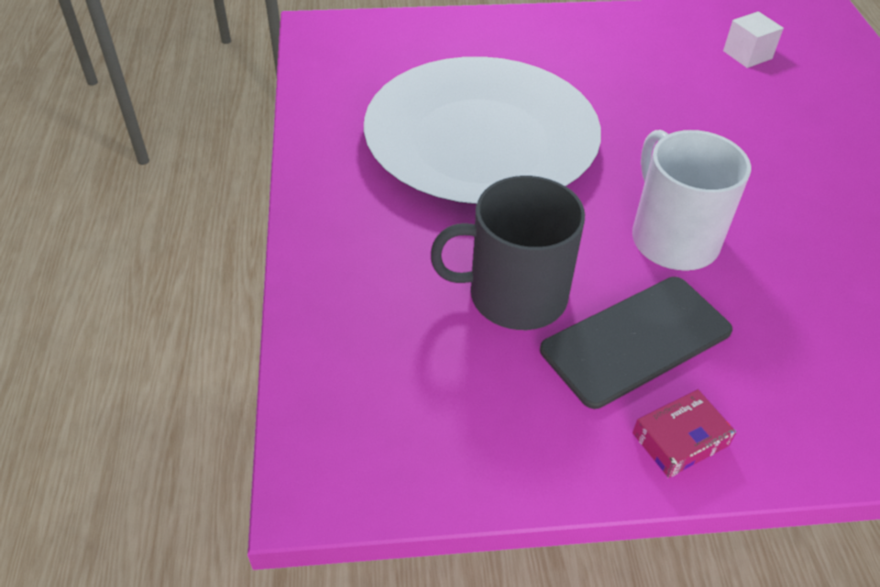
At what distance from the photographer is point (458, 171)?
0.847 m

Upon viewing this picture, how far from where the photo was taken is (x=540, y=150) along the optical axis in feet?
2.862

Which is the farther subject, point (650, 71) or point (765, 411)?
point (650, 71)

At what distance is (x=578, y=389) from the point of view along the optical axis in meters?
0.668

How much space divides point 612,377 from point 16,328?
138.7 cm

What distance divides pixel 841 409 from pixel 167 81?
78.03 inches

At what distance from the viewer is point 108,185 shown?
76.38 inches

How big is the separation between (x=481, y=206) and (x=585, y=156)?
0.201 m

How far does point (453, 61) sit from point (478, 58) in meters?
0.029

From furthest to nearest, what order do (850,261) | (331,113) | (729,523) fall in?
1. (331,113)
2. (850,261)
3. (729,523)

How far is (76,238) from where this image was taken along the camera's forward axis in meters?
1.824

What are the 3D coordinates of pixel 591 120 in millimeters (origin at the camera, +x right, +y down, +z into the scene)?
(160, -182, 877)

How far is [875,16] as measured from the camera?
2506 millimetres

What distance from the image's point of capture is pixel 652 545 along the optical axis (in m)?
1.381

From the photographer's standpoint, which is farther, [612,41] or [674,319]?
[612,41]

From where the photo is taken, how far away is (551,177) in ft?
2.718

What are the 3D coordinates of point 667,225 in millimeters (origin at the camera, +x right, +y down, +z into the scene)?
(201, -60, 737)
